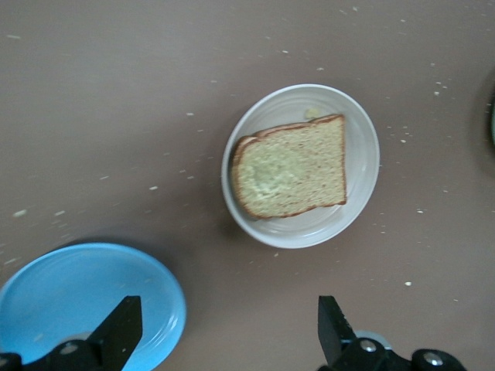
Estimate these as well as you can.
To end up at the slice, should the blue plate at pixel <57, 299> be nudged left or right?
Answer:
right
Toward the slice in the image: is the blue plate at pixel <57, 299> moved up or down?
Answer:
up
